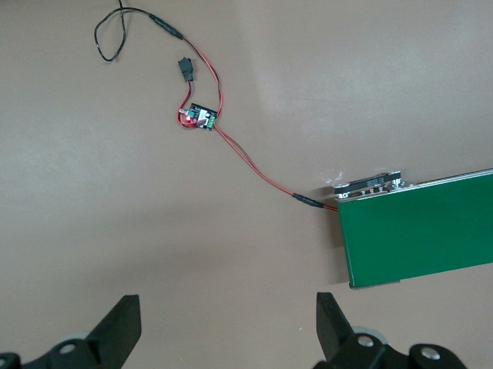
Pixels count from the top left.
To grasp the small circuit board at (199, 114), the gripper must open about 1.3 in.
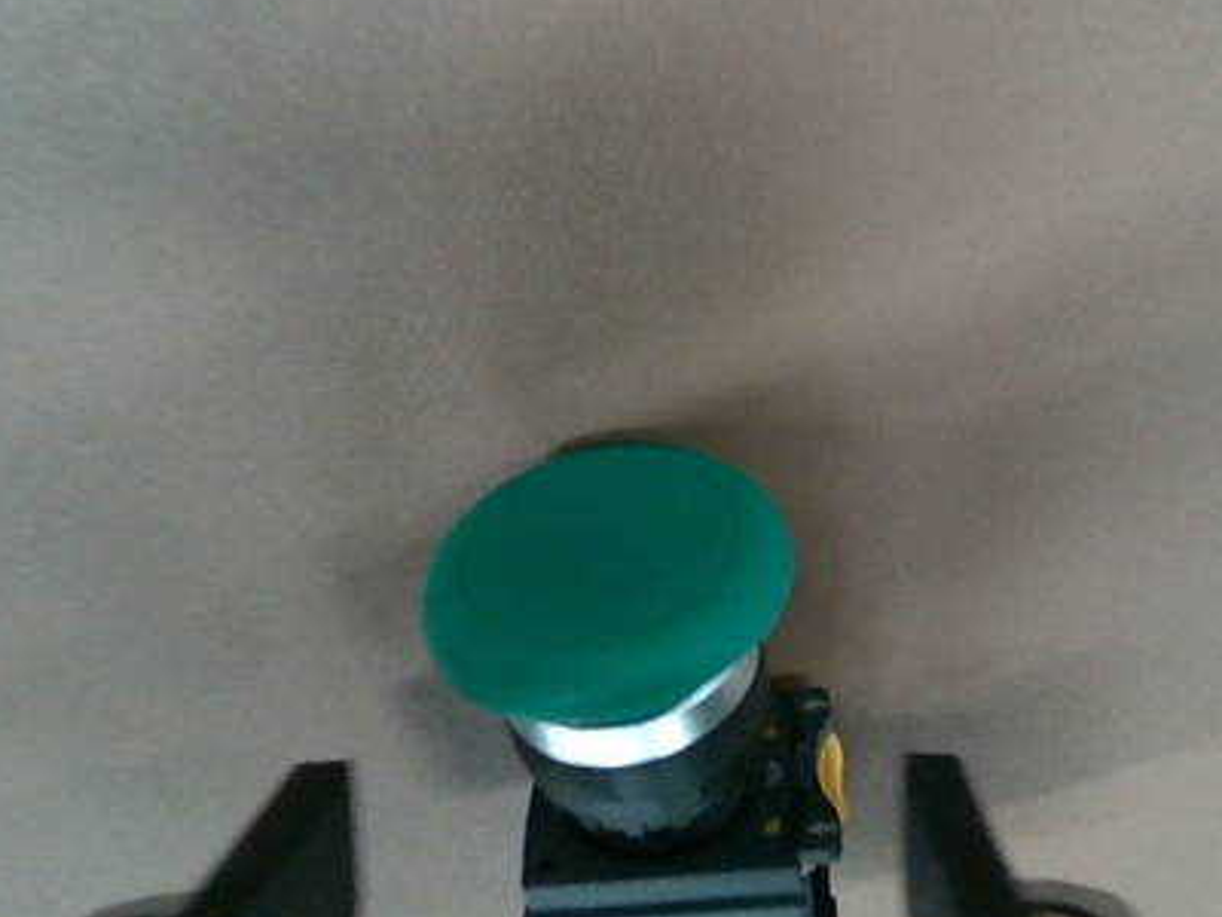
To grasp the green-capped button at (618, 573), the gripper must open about 1.5 in.
